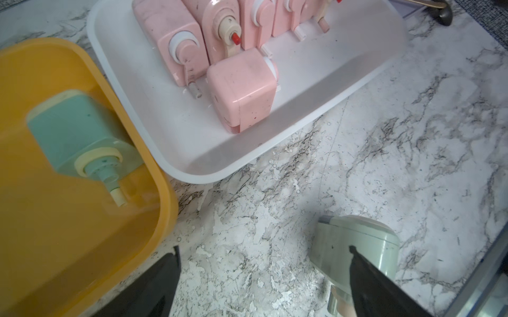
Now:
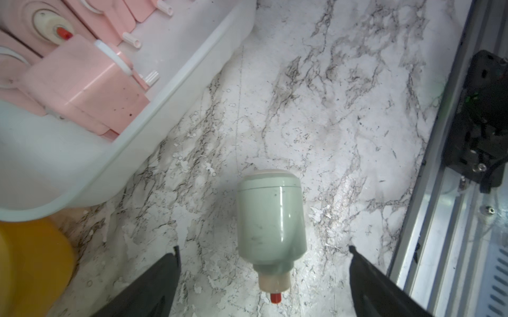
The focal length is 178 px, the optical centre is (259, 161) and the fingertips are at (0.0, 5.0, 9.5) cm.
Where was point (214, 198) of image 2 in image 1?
[293, 212]
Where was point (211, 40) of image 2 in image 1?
[350, 89]
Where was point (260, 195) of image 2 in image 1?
[366, 240]
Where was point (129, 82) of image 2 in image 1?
[273, 96]
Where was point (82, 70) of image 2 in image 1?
[253, 80]
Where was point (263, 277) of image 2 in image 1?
[346, 306]
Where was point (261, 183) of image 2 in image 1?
[368, 230]
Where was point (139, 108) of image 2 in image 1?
[263, 115]
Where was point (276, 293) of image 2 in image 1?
out of view
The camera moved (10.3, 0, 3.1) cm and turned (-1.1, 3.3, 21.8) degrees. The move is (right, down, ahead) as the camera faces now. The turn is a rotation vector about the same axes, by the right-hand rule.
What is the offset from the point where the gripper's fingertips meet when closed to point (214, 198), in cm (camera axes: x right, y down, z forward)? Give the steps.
Match in image 1: (293, 212)
Lens distortion: small
With the camera's turn undone = (293, 212) rotated by (1.1, -3.3, -21.8) degrees = (298, 194)
Parallax in x = 298 - 214 = 84 px
Pixels from centre = 298 - 259 = 39 px
Depth = (focal length * move right - pixels from centre * move ahead) / parallax = (178 * 10.3 - 39 * 3.1) / 84 = (1833.4 - 120.9) / 84 = 1712.5 / 84 = 20.4 cm
Right of the camera: about -5.1 cm
Down from the camera: about 4.0 cm
Offset = (right, down, depth) - fingertips = (-5.1, 4.0, 20.4) - (0.0, 5.0, 9.5) = (-5.1, -1.0, 10.9) cm
Between the fingers? no
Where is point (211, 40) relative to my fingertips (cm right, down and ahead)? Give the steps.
Match in image 1: (350, 89)
Lens distortion: small
With the camera's turn undone = (350, 89) rotated by (1.1, -3.3, -21.8) degrees = (305, 60)
Parallax in x = 305 - 211 = 94 px
Pixels from centre = 305 - 259 = 46 px
Depth = (focal length * move right - pixels from centre * move ahead) / parallax = (178 * 10.3 - 46 * 3.1) / 94 = (1833.4 - 142.6) / 94 = 1690.8 / 94 = 18.0 cm
Right of the camera: about -4.9 cm
Down from the camera: about -11.6 cm
Offset = (right, down, depth) - fingertips = (-4.9, -11.6, 18.0) - (0.0, 5.0, 9.5) = (-4.9, -16.6, 8.5) cm
Between the fingers? no
